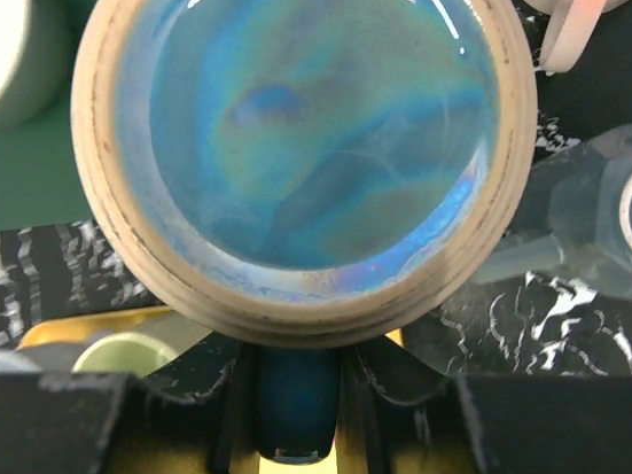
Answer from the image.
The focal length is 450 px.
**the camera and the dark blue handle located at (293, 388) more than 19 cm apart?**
no

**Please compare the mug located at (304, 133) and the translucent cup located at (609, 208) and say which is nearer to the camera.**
mug

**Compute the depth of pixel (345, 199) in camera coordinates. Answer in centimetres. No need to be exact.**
9

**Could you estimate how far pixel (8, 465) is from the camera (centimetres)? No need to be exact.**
3

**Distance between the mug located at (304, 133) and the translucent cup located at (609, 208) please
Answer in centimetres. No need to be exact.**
14

